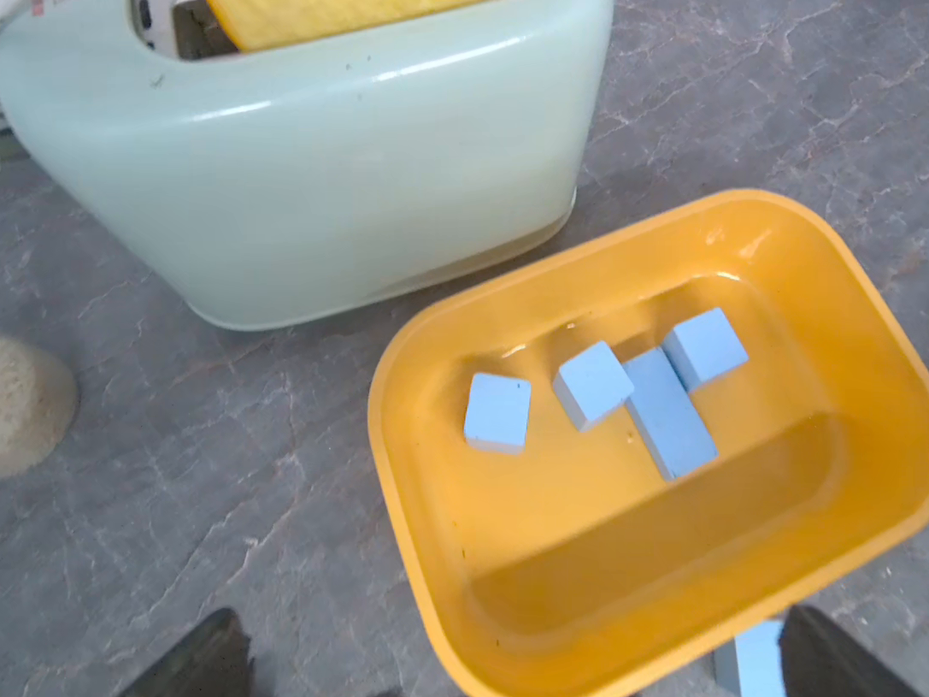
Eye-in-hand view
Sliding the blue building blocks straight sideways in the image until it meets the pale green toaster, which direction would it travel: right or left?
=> left
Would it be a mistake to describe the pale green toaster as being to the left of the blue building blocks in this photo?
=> no
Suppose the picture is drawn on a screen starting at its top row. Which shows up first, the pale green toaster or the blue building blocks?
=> the pale green toaster
